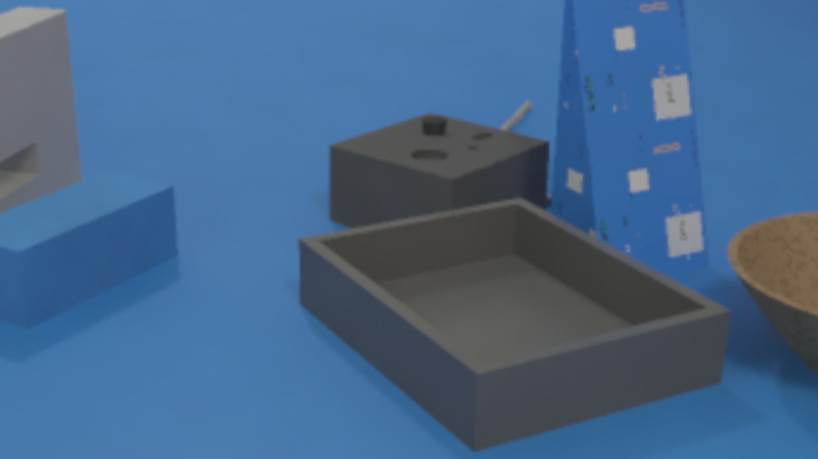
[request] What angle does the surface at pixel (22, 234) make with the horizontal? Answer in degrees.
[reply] 1°
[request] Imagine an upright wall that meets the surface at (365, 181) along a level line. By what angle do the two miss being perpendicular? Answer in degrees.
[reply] 90°
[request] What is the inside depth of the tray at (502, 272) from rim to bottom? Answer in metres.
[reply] 0.024 metres
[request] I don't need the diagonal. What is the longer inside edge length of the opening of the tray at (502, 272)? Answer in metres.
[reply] 0.126 metres
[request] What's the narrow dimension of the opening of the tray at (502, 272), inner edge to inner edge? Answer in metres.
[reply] 0.097 metres
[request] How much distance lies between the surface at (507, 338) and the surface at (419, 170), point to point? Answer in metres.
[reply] 0.117 metres
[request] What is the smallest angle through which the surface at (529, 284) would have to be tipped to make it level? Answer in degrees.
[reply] 0°
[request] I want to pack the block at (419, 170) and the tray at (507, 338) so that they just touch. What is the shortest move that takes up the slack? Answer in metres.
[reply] 0.014 metres
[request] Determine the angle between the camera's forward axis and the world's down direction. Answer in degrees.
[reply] 69°
